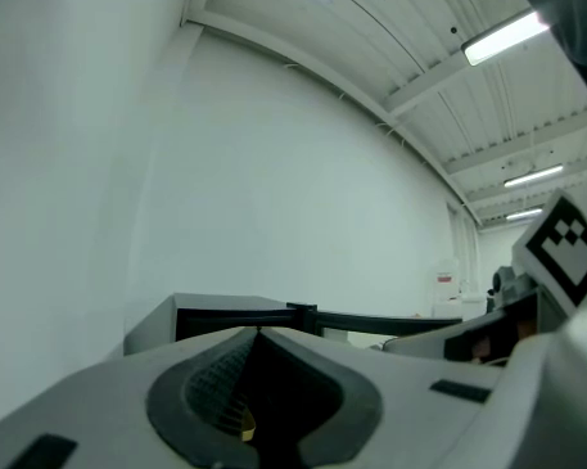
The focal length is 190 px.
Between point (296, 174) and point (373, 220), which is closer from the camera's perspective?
point (296, 174)

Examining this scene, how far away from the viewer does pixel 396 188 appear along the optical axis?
1.825 m

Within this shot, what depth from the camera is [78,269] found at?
0.398 m

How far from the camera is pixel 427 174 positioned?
2.465 metres

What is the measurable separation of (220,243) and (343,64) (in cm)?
188.0

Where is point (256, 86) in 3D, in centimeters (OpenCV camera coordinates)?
(-20.0, -94.0, 103.0)

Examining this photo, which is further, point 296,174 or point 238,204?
point 296,174

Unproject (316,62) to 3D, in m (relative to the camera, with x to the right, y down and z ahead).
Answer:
(0.260, -1.449, 1.336)

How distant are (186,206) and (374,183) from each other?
4.792 feet

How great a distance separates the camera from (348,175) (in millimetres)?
1397

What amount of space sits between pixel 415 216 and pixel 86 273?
8.517 feet

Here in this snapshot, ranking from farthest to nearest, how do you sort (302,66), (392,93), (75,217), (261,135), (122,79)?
1. (392,93)
2. (302,66)
3. (261,135)
4. (122,79)
5. (75,217)

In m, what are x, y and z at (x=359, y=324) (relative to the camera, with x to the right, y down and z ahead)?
(0.168, 0.222, 0.464)

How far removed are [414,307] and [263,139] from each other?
80.93 inches

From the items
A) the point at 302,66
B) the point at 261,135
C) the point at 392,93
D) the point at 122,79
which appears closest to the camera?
the point at 122,79

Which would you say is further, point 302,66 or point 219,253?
point 302,66

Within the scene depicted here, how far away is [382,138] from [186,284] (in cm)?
214.1

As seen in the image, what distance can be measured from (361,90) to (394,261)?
5.292 ft

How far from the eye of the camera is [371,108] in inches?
71.60

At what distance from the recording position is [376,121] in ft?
6.129

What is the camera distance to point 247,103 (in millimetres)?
974

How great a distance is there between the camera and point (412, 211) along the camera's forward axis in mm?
1984

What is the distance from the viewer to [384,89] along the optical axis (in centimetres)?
173.1
